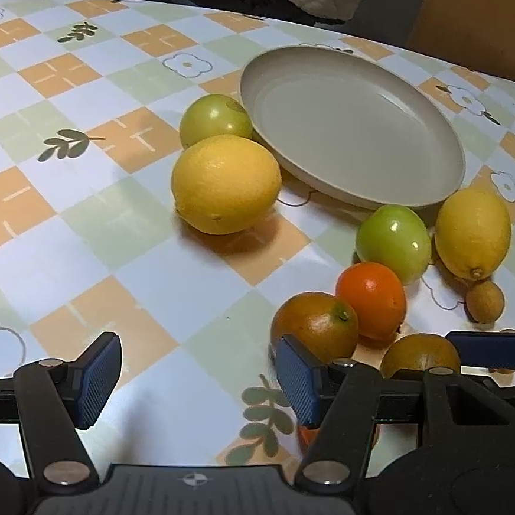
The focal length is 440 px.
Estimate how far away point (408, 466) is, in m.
0.06
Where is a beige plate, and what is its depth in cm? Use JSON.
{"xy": [345, 125], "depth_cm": 34.6}
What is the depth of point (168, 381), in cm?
21.2
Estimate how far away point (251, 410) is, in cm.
20.7
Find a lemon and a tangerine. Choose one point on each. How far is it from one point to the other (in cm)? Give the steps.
Lemon: at (227, 181), depth ≈ 23.3 cm
Tangerine: at (371, 287), depth ≈ 22.1 cm
Difference across the image ≈ 9.5 cm
Depth difference = 23.3 − 22.1 = 1.2 cm
Distance = √(difference across the image² + depth difference²) = √(9.5² + 1.2²) = 9.6 cm
